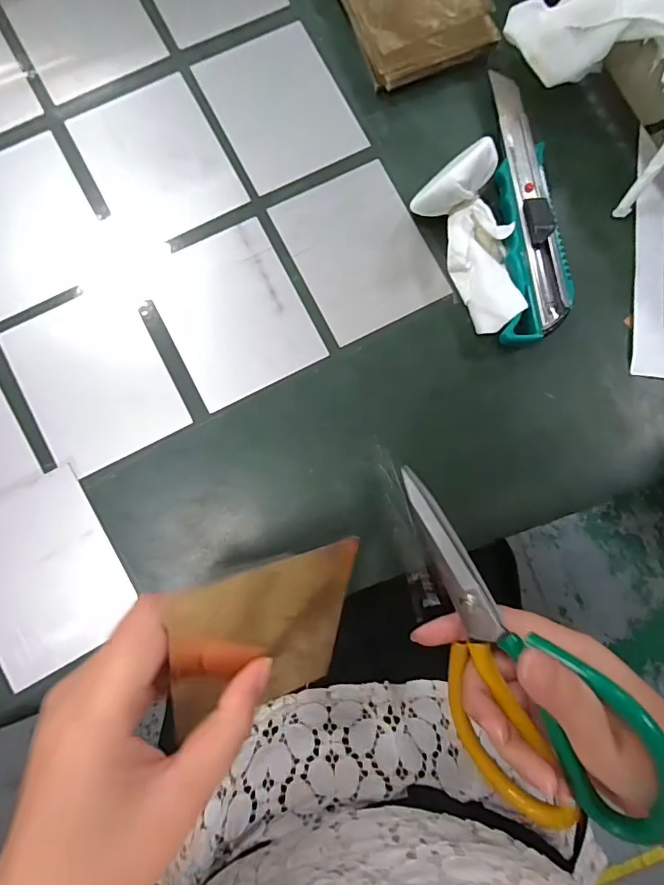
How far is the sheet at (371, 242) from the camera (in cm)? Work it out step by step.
Endpoints: (324, 183), (396, 321)
True size ≈ 9.7 cm
Apparent size = √((396 − 324)² + (321 − 183)²) = 156 px
Focal length ≈ 470 px
Distance = focal length × true size ÷ apparent size = 470 × 9.7 ÷ 156 = 29.2 cm
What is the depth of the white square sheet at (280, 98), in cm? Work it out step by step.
Endpoints: (246, 42), (315, 172)
True size ≈ 9.4 cm
Apparent size = √((315 − 246)² + (172 − 42)²) = 147 px
Distance = focal length × true size ÷ apparent size = 470 × 9.4 ÷ 147 = 30.1 cm
